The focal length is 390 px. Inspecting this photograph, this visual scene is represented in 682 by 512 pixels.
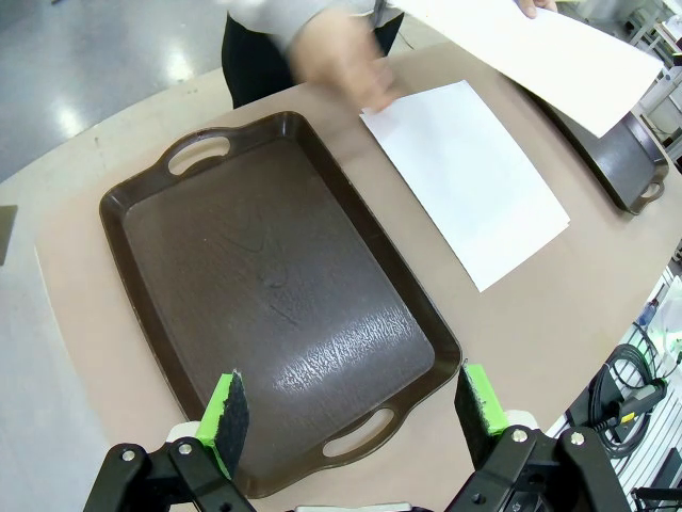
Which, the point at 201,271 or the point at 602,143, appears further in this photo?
the point at 602,143

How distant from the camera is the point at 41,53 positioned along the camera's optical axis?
160.2 centimetres

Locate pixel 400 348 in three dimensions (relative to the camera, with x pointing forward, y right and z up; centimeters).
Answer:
(42.0, 6.8, -10.2)

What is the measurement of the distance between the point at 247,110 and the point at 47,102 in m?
1.818

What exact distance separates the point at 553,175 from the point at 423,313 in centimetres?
35.3

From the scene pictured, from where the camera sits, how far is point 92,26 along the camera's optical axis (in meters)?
1.718

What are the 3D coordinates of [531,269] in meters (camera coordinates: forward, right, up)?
(0.488, 0.266, -0.016)

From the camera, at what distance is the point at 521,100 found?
2.002ft

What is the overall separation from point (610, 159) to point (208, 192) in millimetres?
710

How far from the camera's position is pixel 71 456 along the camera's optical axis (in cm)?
101.0

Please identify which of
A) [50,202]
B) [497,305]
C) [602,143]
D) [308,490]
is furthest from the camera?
[50,202]

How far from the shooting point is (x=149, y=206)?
433 mm

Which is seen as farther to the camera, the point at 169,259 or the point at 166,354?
the point at 169,259

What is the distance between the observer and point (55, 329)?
45.32 inches

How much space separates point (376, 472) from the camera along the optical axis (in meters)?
0.370

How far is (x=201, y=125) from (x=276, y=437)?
40.6 cm

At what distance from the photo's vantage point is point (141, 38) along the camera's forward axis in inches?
67.15

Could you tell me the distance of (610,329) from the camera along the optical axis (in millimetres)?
478

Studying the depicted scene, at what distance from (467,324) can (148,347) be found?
0.374 meters

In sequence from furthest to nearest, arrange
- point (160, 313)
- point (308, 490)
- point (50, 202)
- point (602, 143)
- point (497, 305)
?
point (50, 202)
point (602, 143)
point (497, 305)
point (160, 313)
point (308, 490)

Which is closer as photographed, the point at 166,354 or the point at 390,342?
the point at 166,354

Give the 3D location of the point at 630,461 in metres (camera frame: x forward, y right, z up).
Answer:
(0.549, 0.608, -0.425)

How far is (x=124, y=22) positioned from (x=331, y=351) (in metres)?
2.401
